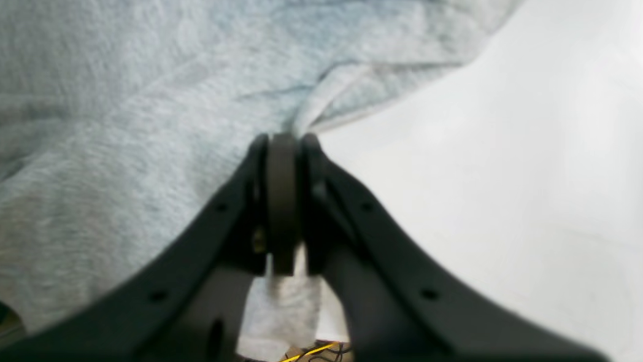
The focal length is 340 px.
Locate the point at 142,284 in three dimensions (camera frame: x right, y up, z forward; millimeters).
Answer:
(-32, -19, 58)

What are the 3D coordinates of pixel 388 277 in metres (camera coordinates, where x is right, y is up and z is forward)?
(0.012, -0.018, 0.063)

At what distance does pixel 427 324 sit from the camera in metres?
0.054

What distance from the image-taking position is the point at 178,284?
2.32 inches

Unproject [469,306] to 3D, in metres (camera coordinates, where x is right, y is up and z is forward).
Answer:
(0.024, -0.021, 0.058)

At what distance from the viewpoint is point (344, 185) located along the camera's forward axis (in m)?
0.093

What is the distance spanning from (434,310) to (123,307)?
5.1 centimetres

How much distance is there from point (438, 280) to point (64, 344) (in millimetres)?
61

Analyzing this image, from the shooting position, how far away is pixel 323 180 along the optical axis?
0.095 m

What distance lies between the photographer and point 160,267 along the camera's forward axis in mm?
63

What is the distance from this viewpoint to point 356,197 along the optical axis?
0.088 metres

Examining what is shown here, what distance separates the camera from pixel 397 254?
6.9 centimetres

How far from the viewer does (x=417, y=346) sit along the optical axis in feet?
0.184

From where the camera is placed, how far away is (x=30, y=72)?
0.158 m
